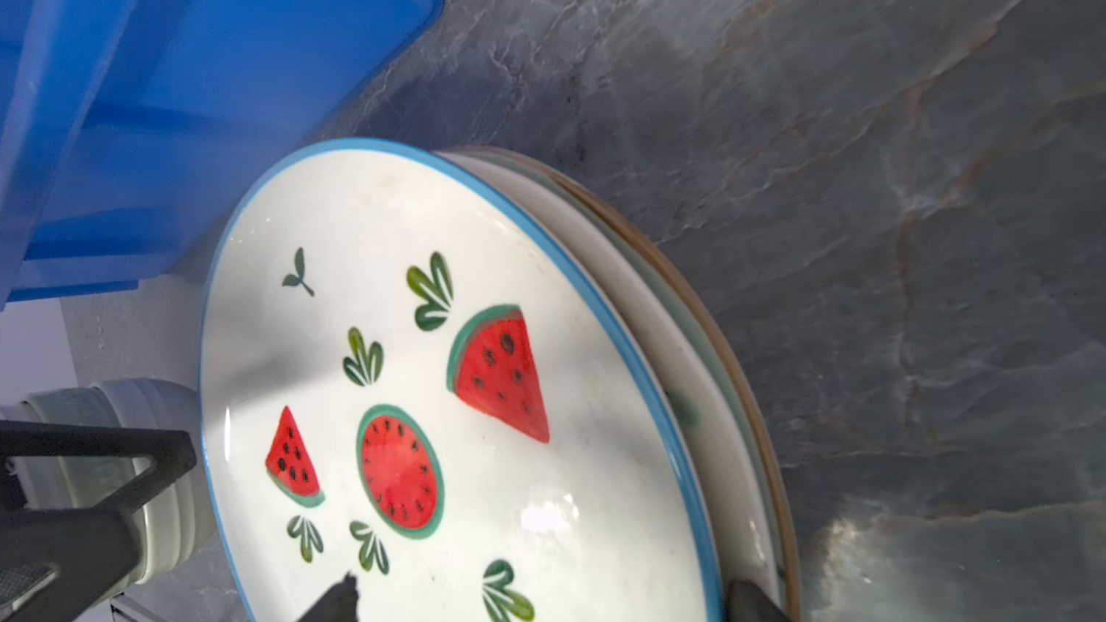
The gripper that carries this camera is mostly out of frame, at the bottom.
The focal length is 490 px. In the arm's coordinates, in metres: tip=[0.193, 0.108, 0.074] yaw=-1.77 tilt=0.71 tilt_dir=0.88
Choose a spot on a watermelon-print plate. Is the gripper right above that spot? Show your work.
Watermelon-print plate: pixel (441, 402)
Where the gripper would land: (610, 539)
Error right in the image: about -0.061 m
Error up in the image: about 0.020 m
Image right, in the arm's axes = (cos(yaw), sin(yaw)) = (cos(-1.77), sin(-1.77)) = (-0.198, -0.980)
Image up, in the arm's axes = (-sin(yaw), cos(yaw)) = (0.980, -0.198)
Move = error right * image right + error up * image up = -0.061 * (-0.198, -0.980) + 0.020 * (0.980, -0.198) = (0.032, 0.056) m
New position = tip + move = (0.193, 0.108) + (0.032, 0.056) = (0.225, 0.164) m
Distance to move = sqrt(0.032^2 + 0.056^2) = 0.064 m
Lined up (within 0.02 m)? 0.064 >= 0.02, so no
